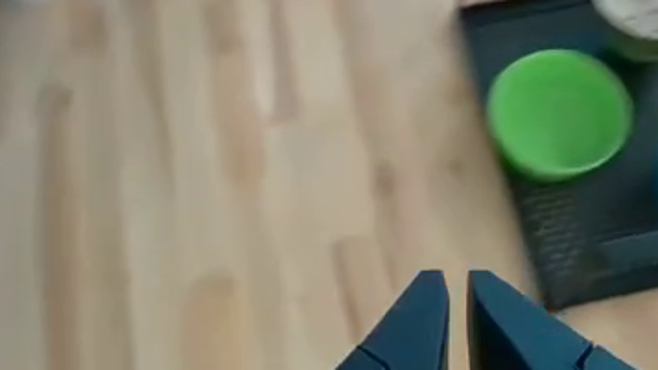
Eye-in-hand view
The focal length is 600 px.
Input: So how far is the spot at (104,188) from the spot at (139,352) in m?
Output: approx. 0.159 meters
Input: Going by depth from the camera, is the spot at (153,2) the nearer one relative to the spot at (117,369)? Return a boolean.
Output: false
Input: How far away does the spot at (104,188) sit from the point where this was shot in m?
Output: approx. 0.588 meters
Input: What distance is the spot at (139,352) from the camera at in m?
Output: approx. 0.522 meters
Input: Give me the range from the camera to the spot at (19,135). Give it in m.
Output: approx. 0.624 meters
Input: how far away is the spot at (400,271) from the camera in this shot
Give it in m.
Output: approx. 0.519 meters
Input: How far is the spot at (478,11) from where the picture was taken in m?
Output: approx. 0.610 meters
